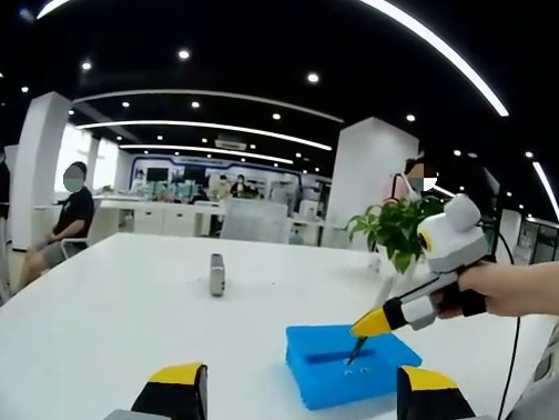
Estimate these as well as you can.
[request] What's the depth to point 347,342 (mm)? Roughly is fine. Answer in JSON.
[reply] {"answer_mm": 315}
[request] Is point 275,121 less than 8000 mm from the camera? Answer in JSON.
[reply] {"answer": true}
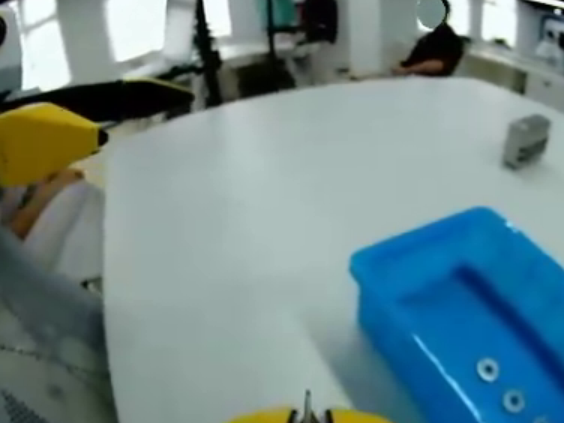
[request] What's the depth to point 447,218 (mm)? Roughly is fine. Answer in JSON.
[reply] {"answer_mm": 192}
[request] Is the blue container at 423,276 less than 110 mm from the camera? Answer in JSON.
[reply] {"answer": false}
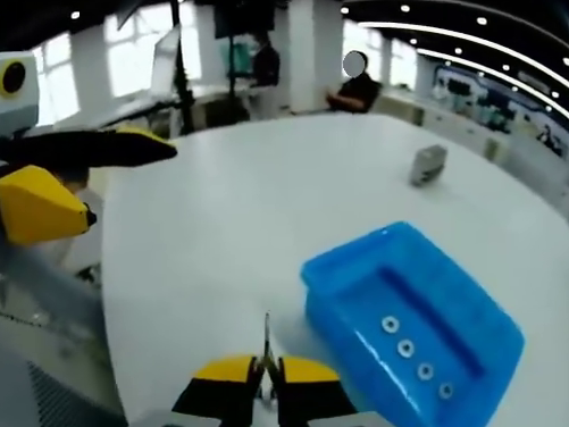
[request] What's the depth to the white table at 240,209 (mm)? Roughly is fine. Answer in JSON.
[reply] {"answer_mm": 317}
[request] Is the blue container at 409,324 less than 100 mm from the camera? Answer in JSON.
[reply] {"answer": false}
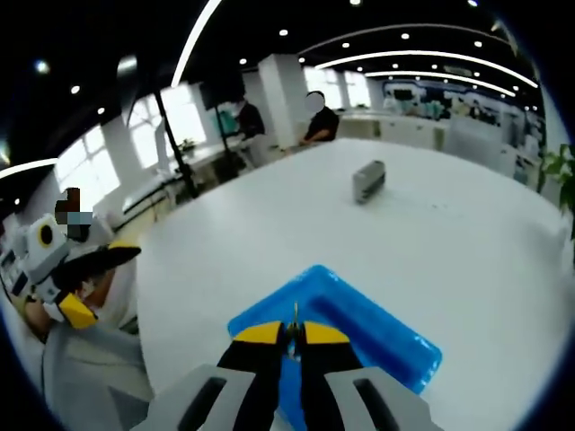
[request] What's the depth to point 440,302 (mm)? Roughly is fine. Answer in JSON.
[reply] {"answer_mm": 175}
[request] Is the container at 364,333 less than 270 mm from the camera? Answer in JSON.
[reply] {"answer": true}
